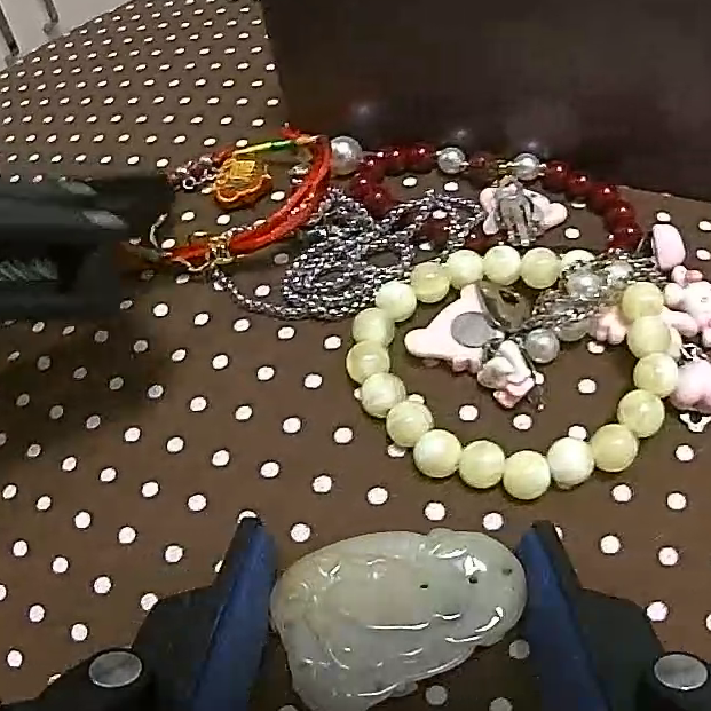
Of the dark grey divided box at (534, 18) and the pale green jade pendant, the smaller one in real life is the pale green jade pendant.
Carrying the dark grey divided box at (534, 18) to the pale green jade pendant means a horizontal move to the left in the frame.
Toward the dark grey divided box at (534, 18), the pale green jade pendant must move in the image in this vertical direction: up.
